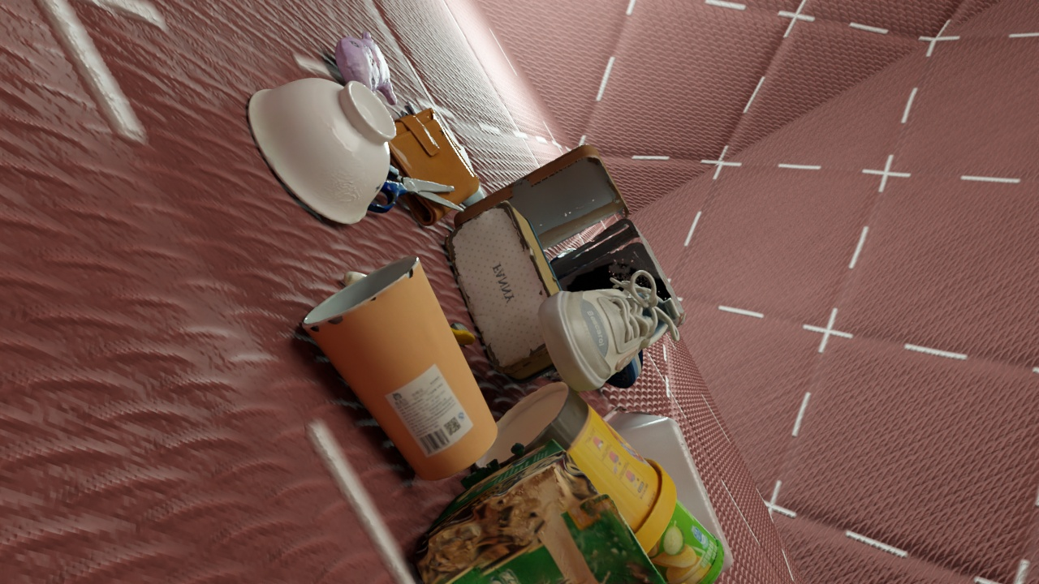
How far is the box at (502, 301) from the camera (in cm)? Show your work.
Edge pixels: (477, 213), (545, 373)
Physical span parallel to the image plane ≈ 17.3 cm
Span in the image = √((545 − 477)² + (373 − 213)²) = 174 px
Focal length ≈ 740 px
Depth = focal length × physical span / span in the image = 740 × 17.3 / 174 = 73.6 cm
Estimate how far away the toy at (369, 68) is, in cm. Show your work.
Edge pixels: (363, 32), (391, 104)
Physical span parallel to the image plane ≈ 8.1 cm
Span in the image = √((391 − 363)² + (104 − 32)²) = 77 px
Depth = focal length × physical span / span in the image = 740 × 8.1 / 77 = 77.8 cm
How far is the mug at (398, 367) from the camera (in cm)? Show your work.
Edge pixels: (353, 282), (451, 477)
Physical span parallel to the image plane ≈ 13.3 cm
Span in the image = √((451 − 353)² + (477 − 282)²) = 218 px
Depth = focal length × physical span / span in the image = 740 × 13.3 / 218 = 45.1 cm
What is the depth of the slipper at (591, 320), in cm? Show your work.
Edge pixels: (599, 266), (599, 388)
Physical span parallel to the image plane ≈ 17.0 cm
Span in the image = 388 − 266 = 122 px
Depth = focal length × physical span / span in the image = 740 × 17.0 / 122 = 103.1 cm
